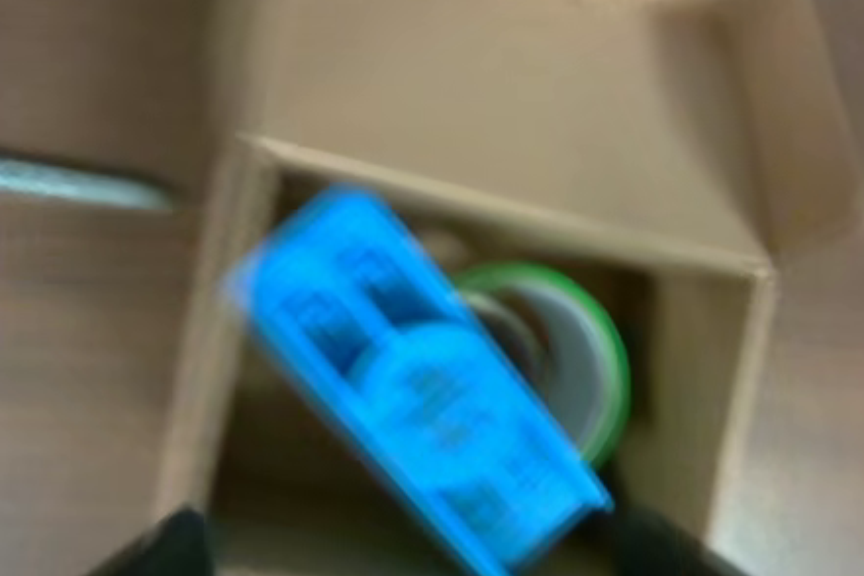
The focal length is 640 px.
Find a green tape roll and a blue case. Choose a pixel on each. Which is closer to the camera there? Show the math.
Green tape roll: at (586, 388), depth ≈ 25.7 cm
Blue case: at (369, 330), depth ≈ 20.3 cm
Depths: 20.3 < 25.7
Closer: blue case
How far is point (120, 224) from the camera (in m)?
0.28
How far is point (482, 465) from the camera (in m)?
0.21
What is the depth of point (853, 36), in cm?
34.9
